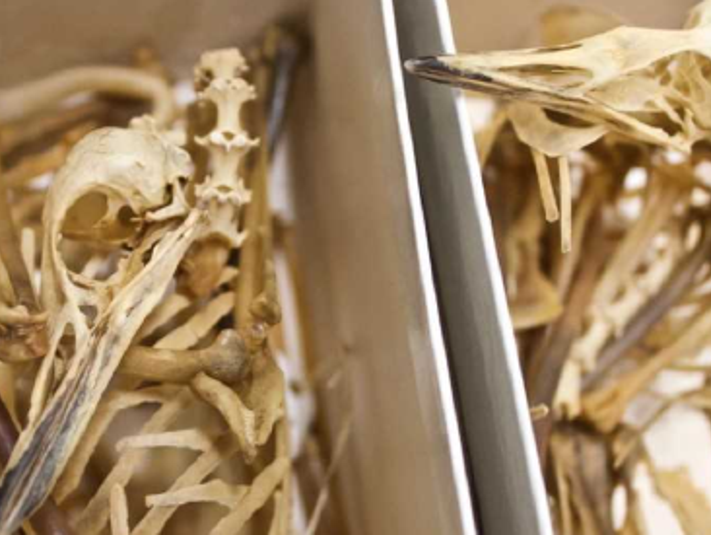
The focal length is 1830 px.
**Where along the depth axis is the bird skull at pixel (x=105, y=213), counting from the camera?**
0.473 meters.

**What's the depth of the curved bone at pixel (x=82, y=84) in this frame?**
0.552 meters.

**What is the distance between the bird skull at pixel (x=105, y=213) and the curved bone at pixel (x=82, y=84), measured point to point?**
0.090 meters.

**Distance of point (x=692, y=292) from the lens?**
0.557 meters.

**What's the distance from my viewpoint to point (x=94, y=76)?**
0.551 meters.

**Distance of point (x=542, y=347) from the lens?**
0.530 meters.

**Guess how far point (x=18, y=47) is from the lens.**
0.551 meters.

